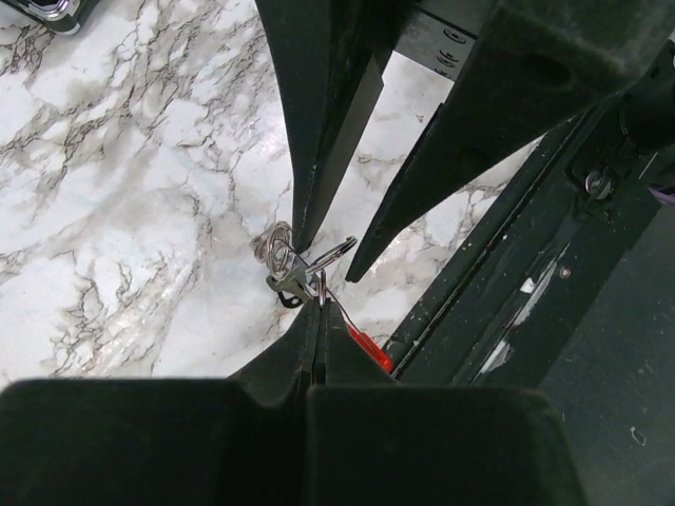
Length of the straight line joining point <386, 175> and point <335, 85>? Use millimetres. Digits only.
288
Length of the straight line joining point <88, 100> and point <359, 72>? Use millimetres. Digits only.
308
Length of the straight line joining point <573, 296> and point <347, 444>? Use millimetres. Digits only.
458
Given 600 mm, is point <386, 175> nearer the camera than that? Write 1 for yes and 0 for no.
1
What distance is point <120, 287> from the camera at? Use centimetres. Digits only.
32.9
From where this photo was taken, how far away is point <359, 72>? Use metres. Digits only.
0.109
